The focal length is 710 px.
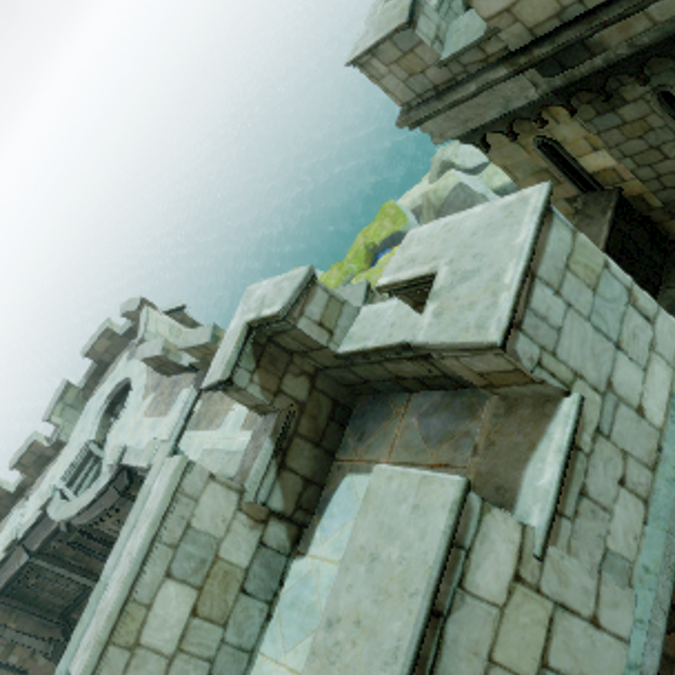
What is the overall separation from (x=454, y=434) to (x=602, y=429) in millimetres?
1757

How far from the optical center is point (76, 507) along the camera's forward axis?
89.1 ft

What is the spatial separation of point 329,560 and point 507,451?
2.76 meters

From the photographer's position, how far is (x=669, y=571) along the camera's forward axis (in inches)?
206

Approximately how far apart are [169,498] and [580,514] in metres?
3.69

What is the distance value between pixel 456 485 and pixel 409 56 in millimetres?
7892

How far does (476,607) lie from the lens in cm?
415

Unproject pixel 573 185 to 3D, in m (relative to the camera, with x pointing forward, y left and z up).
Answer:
(11.96, -3.73, 2.45)

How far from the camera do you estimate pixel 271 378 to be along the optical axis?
7.44 meters

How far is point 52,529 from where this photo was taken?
3087 cm

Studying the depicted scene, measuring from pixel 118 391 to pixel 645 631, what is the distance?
29.7 m

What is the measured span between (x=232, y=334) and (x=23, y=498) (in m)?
31.5

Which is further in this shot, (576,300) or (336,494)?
(336,494)

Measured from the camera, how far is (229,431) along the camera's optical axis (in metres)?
21.5

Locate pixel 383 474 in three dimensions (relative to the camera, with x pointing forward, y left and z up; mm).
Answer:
(4507, -259, -856)

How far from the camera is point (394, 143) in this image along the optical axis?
79.7m

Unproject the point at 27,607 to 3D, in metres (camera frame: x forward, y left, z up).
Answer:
(33.45, 15.32, -13.28)

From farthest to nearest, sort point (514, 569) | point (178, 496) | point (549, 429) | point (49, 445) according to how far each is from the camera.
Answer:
point (49, 445)
point (178, 496)
point (549, 429)
point (514, 569)

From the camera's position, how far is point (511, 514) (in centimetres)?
471

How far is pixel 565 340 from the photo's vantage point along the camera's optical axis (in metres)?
4.94

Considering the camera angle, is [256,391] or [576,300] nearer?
[576,300]

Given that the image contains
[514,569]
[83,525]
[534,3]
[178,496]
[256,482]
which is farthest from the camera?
[83,525]
